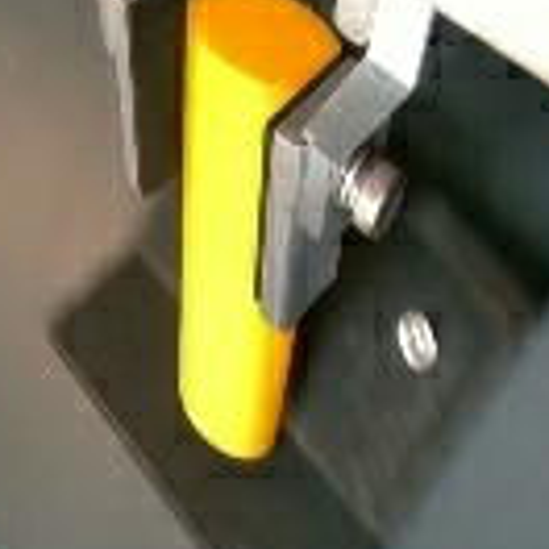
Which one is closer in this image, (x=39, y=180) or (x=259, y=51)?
(x=259, y=51)

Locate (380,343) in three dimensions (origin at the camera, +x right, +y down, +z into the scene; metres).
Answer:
(0.031, 0.016, 0.199)

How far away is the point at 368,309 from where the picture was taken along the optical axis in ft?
0.657

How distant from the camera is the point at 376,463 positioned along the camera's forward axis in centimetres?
20.0

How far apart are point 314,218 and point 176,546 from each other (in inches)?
6.16

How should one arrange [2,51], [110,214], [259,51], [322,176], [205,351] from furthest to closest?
[2,51], [110,214], [205,351], [259,51], [322,176]

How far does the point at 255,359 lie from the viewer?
17.2cm

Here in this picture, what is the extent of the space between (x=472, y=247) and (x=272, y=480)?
98mm

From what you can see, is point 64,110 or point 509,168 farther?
point 64,110

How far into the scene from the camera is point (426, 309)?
0.633ft

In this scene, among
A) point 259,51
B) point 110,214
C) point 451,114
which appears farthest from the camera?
point 110,214

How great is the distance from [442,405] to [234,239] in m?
0.078

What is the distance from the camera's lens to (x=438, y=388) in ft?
0.630

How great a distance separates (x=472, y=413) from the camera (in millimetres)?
189

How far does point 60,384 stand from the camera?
26.4 centimetres

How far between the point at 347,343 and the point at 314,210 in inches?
3.57

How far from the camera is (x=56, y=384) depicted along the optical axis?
0.265 m

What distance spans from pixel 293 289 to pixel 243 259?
0.072 ft

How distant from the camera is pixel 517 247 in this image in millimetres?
190

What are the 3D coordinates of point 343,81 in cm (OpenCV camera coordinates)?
(1.2, -2.6, 12.0)

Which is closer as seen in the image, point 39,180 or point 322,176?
point 322,176

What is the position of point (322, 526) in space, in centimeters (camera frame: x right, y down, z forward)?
(1.5, 5.9, 20.0)

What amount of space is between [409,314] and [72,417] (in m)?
0.144
